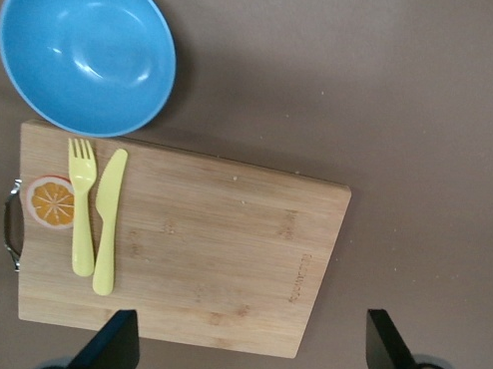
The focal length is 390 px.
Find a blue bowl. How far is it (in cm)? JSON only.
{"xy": [87, 47], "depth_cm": 33.6}
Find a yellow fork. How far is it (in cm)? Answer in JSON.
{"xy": [82, 167], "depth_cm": 37.2}
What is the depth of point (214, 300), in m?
0.443
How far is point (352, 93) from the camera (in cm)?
38.1
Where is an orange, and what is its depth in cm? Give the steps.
Position in the image: (49, 194)
Edges: (26, 202), (73, 202)
Size in pixels = 73 - 26 = 47 px
Actual size ~ 4.7 cm
Depth = focal length * actual size / size in pixels = 390 * 4.7 / 47 = 39.0 cm
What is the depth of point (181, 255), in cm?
41.9
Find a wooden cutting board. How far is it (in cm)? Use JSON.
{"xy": [225, 244], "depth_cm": 41.7}
